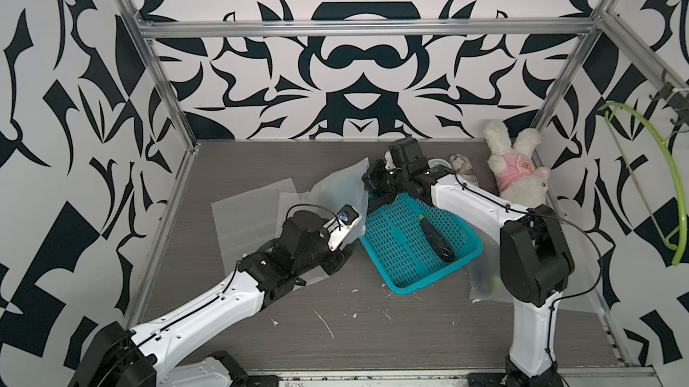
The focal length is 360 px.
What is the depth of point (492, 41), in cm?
99.1
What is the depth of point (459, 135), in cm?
125.4
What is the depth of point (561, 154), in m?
1.107
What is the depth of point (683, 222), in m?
0.670
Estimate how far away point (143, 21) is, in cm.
92.2
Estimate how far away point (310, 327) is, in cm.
84.6
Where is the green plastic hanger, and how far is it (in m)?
(677, 240), 0.679 m
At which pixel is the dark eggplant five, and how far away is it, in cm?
(442, 247), 93.1 cm
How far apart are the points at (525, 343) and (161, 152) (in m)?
1.050
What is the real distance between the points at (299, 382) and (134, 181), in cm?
65.7
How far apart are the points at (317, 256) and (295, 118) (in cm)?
62.4
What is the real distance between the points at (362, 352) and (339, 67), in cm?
76.4
